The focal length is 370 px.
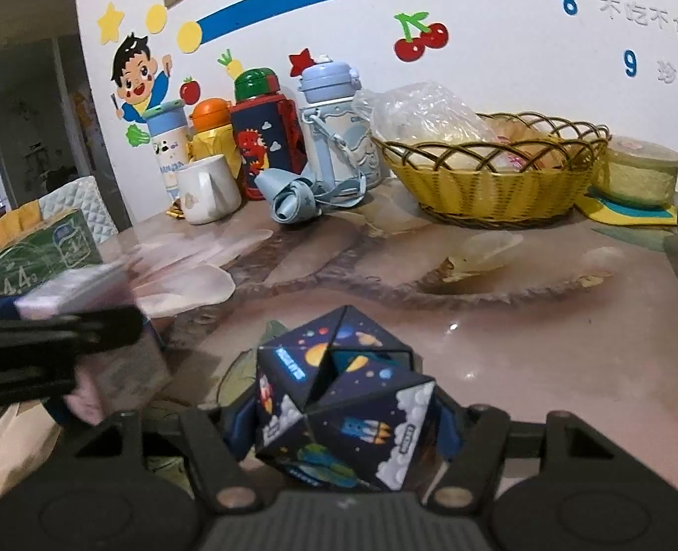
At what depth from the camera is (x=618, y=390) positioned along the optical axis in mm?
136

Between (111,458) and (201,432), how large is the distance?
23mm

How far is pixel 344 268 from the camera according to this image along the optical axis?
0.299 m

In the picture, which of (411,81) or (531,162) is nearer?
(531,162)

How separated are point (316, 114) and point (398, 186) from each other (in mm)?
145

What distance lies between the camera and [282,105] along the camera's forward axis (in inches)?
19.39

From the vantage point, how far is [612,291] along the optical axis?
7.98 inches

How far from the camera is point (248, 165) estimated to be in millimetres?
529

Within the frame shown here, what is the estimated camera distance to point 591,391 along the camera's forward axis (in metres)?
0.141

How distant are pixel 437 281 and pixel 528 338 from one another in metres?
0.085

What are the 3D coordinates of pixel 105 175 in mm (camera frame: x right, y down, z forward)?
(-1989, -888, 2596)

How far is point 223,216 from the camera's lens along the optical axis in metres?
0.497

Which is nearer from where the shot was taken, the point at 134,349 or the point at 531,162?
the point at 134,349

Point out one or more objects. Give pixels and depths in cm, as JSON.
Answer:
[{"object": "space-print cube", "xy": [343, 401], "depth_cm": 10.0}]

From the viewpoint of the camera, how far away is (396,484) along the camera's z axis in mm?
95

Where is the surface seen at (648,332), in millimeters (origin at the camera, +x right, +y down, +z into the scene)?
(187, 30, 161)

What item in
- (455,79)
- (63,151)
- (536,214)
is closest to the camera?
(536,214)

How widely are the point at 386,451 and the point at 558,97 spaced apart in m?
0.500
